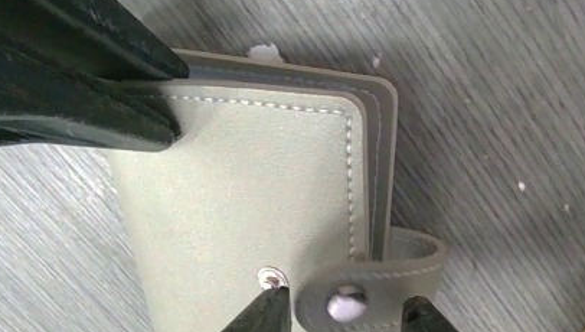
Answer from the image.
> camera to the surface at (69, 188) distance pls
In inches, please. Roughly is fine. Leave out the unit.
8
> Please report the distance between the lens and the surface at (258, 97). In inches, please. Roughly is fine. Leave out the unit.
5
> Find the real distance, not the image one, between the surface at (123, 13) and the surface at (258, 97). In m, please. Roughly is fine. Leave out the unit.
0.03
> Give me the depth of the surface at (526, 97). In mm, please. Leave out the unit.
134
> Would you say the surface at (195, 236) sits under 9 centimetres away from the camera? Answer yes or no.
No
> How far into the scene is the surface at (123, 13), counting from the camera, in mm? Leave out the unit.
128
